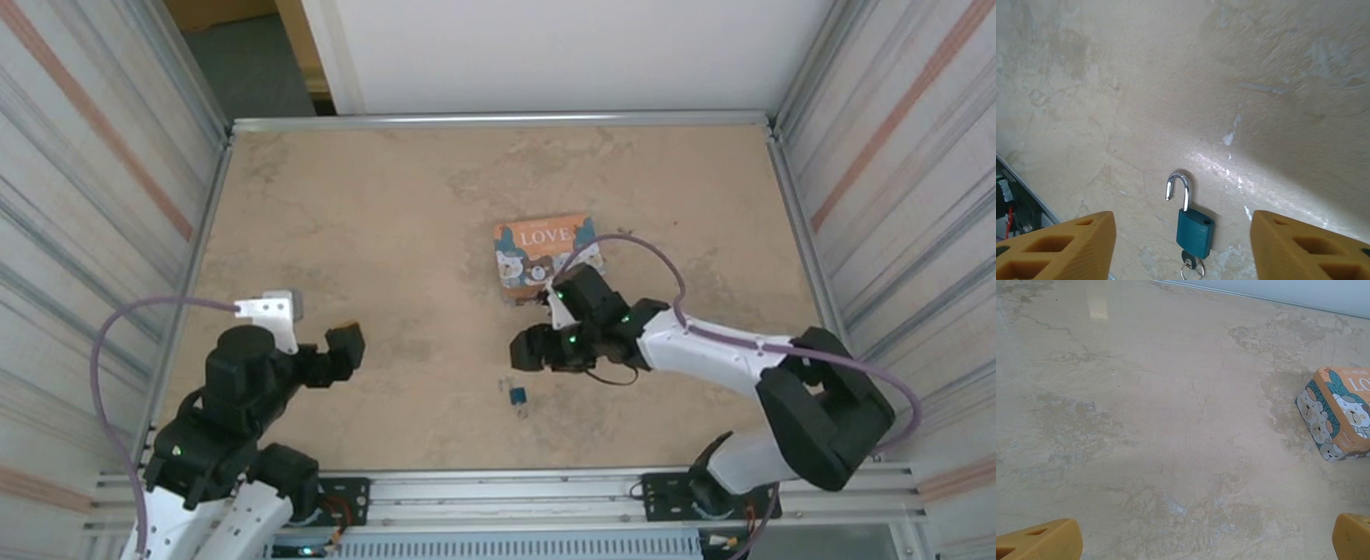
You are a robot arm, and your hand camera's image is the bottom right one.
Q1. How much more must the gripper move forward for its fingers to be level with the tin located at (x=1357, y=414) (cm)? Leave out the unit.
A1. 25.5

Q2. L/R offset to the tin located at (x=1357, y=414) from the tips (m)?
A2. right by 0.209

